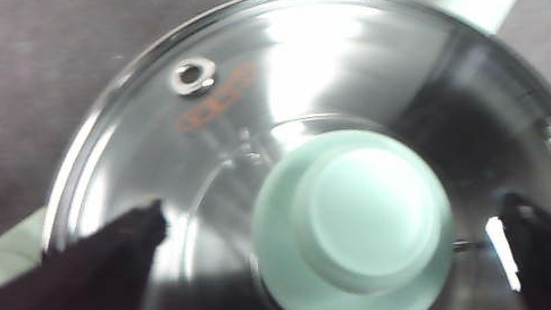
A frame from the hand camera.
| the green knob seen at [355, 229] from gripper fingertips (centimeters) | 1.9 |
